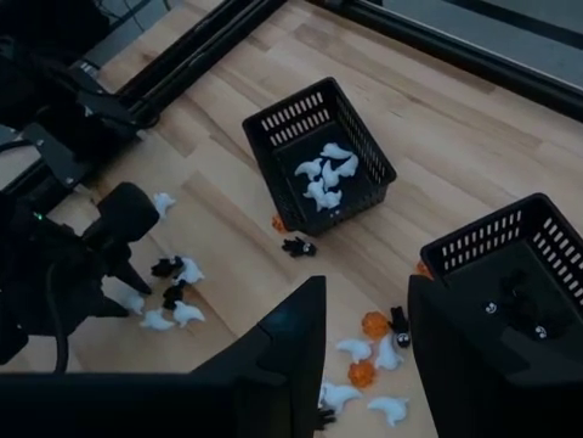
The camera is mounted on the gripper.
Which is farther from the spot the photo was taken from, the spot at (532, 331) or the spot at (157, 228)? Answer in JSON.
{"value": "spot at (157, 228)"}

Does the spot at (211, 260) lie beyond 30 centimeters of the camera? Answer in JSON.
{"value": true}

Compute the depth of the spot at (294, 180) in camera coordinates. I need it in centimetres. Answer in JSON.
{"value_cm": 44.9}

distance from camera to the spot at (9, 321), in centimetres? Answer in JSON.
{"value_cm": 34.4}

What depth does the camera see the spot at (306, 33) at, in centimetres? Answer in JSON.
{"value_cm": 56.4}

